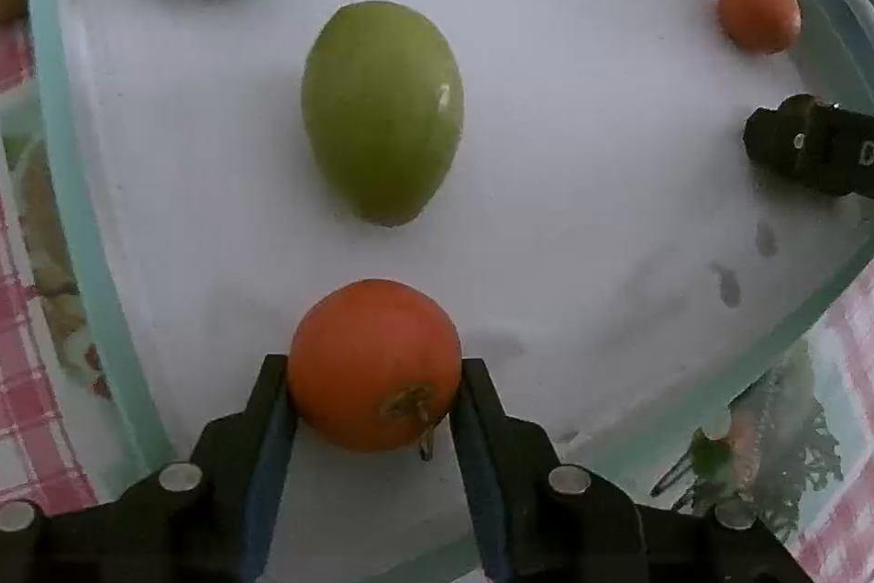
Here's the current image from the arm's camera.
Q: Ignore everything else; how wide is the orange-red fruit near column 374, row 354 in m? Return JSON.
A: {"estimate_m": 0.034}
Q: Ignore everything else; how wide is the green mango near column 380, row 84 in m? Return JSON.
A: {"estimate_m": 0.037}
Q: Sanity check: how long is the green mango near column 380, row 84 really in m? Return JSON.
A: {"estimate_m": 0.053}
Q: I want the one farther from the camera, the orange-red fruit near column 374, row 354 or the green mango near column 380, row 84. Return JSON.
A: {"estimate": "green mango"}
